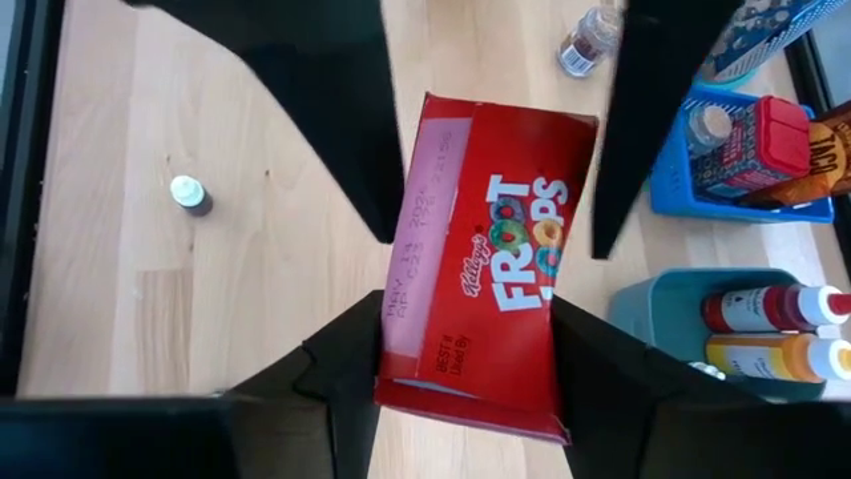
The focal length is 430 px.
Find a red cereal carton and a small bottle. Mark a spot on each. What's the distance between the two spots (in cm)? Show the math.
Red cereal carton: at (500, 164), depth: about 9.4 cm
Small bottle: at (802, 358), depth: about 30.6 cm
Gap across the image: about 27.4 cm
Depth gap = 30.6 - 9.4 = 21.2 cm
Straight-line distance = sqrt(gap across the image^2 + depth gap^2) = sqrt(27.4^2 + 21.2^2) = 34.6 cm
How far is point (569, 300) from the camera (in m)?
0.36
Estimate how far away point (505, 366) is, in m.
0.08
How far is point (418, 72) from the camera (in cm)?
38.0
